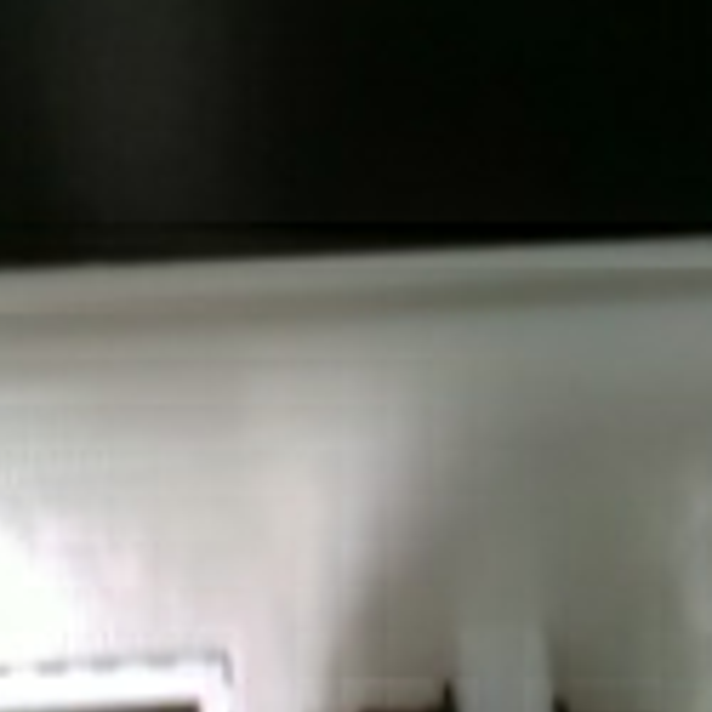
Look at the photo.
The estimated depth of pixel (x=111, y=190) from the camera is 5.2 inches.
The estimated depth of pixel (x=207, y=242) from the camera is 5.3 inches.
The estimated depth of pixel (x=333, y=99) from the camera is 5.1 inches.
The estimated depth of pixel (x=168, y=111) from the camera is 5.1 inches.
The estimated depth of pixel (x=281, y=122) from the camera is 5.1 inches.
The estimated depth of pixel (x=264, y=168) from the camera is 5.2 inches.
